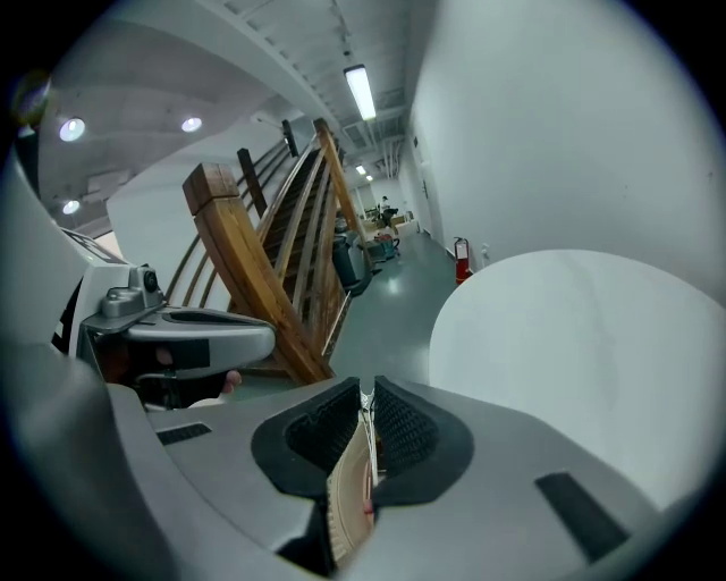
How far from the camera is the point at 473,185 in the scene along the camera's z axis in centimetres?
109.2

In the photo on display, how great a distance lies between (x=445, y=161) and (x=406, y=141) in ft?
7.441

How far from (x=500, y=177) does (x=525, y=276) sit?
37.02 inches

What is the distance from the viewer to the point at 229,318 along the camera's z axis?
128 millimetres

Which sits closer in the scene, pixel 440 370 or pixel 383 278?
pixel 440 370

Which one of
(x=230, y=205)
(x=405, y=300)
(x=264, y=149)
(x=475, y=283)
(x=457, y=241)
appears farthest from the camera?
(x=264, y=149)

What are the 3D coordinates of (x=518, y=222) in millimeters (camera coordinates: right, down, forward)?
(813, -381, 709)

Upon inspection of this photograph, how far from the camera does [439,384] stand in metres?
0.150

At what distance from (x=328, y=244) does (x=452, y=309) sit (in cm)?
167.1

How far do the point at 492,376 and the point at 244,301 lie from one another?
81.4 centimetres

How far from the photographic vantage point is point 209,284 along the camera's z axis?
1.524 m

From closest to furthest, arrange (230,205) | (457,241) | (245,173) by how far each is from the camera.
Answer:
(230,205) → (457,241) → (245,173)

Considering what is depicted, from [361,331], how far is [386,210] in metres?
3.717

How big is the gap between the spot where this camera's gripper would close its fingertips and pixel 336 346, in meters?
1.418

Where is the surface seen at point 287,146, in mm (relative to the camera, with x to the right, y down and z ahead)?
(-2086, -3794, 3394)

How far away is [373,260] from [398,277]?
89.8 cm

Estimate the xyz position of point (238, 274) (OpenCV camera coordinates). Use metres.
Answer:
(-0.502, -0.075, 0.572)

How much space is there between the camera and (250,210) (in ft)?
7.561

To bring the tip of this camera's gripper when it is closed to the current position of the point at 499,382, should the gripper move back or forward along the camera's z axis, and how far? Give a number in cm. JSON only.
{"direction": "forward", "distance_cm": 2.3}

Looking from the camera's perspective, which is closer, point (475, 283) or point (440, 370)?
point (440, 370)

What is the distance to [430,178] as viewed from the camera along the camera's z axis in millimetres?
2251

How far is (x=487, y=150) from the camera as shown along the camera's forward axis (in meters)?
0.738

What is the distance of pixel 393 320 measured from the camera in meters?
1.537

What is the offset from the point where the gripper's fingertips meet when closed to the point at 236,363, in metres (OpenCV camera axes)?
(-0.086, -0.003, -0.007)

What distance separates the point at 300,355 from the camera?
0.770 meters

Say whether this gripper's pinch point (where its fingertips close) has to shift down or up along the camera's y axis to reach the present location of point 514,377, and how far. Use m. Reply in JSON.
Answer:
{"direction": "down", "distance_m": 0.026}
